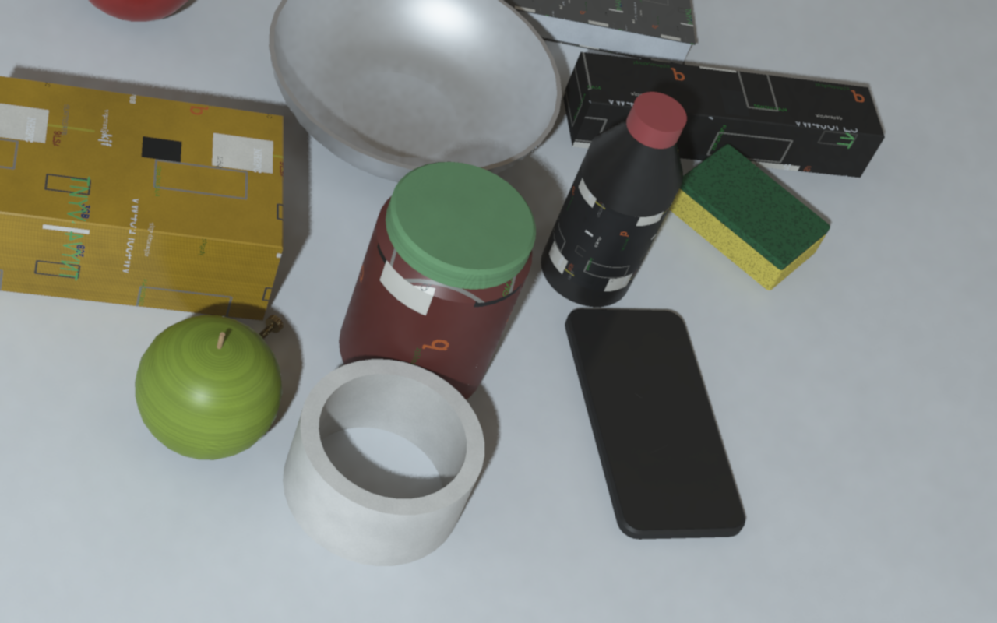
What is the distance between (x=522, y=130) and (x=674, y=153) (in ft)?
0.467

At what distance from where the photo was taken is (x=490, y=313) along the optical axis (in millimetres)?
939

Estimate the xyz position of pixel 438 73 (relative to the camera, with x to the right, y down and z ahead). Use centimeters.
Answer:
(-3.8, -15.0, 116.7)

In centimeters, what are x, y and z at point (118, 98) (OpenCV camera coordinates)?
(-20.5, -11.5, 100.0)

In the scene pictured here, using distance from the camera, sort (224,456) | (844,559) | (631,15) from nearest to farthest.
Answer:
(224,456) < (844,559) < (631,15)

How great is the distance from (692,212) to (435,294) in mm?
270

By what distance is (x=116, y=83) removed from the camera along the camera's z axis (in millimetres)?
1094

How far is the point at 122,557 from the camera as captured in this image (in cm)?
89.8

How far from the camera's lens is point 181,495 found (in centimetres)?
92.9

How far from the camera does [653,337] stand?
1.071 metres

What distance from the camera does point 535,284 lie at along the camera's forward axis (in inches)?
42.65

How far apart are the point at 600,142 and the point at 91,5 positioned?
1.102 ft

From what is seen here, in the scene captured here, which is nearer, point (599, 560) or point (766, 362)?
point (599, 560)

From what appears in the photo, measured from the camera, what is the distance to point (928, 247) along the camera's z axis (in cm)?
119.6

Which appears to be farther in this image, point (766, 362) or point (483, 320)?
point (766, 362)

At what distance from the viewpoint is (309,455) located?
90.5 centimetres

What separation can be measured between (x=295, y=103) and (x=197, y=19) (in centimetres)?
13.2

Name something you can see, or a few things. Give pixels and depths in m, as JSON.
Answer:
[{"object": "bowl", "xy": [415, 81], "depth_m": 1.159}]
